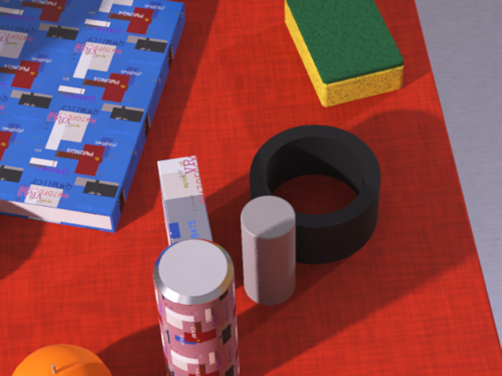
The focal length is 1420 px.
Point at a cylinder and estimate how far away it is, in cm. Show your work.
Position in the image: (268, 250)
Edges: (242, 250), (295, 250)
Size in the image = 295 − 242 = 53 px
True size ≈ 3.8 cm
Distance = focal length × true size ÷ size in the image = 1420 × 3.8 ÷ 53 = 101.8 cm
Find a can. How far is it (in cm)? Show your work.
Position in the image: (197, 309)
Edges: (157, 310), (235, 305)
Size in the image = √((235 − 157)² + (310 − 305)²) = 78 px
True size ≈ 5.2 cm
Distance = focal length × true size ÷ size in the image = 1420 × 5.2 ÷ 78 = 94.7 cm
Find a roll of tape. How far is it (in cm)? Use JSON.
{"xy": [332, 162], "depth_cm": 112.4}
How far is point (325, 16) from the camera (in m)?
1.201
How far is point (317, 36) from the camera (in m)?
1.187
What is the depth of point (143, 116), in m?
1.156
